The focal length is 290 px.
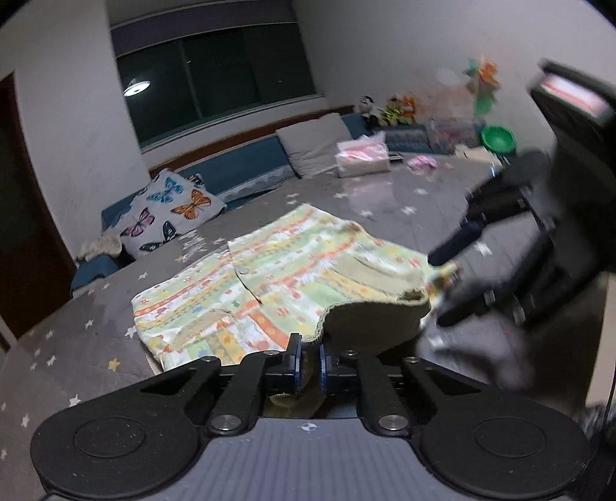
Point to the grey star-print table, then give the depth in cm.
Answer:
(77, 347), 31.1 cm

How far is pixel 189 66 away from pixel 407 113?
6.814 feet

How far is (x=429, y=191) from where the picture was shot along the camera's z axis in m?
0.461

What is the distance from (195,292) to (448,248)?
308 mm

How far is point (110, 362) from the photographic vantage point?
0.883 ft

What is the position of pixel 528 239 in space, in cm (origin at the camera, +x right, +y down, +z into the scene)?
(27.0, -3.8, 27.6)

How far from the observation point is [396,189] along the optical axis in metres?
0.503

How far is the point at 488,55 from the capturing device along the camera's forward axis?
47.46 inches

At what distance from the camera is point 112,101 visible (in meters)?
1.321

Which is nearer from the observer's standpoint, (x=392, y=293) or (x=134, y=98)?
(x=392, y=293)

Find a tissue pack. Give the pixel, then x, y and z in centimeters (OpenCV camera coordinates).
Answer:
(362, 158), at (11.9, -25.3, 60.8)

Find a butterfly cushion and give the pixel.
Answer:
(169, 216)

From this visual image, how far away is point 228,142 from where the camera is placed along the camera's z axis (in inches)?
80.09

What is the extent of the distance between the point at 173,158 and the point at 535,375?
2.486 metres

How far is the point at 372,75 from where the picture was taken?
2.155 metres

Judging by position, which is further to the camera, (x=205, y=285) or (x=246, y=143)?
(x=246, y=143)

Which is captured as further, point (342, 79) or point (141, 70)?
point (342, 79)

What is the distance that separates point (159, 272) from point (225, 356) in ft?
0.985

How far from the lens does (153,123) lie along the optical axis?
2055 millimetres

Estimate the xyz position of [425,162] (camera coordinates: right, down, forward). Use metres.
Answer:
(0.262, -0.244, 0.579)
